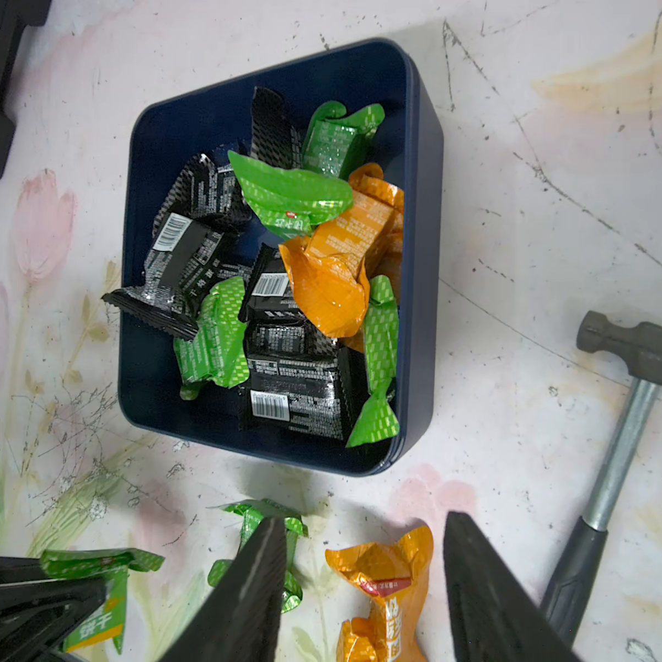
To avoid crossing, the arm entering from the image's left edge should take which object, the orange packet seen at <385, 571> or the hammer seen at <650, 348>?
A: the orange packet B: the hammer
A: the orange packet
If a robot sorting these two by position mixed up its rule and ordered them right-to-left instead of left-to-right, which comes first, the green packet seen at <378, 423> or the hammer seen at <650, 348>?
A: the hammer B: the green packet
A: the hammer
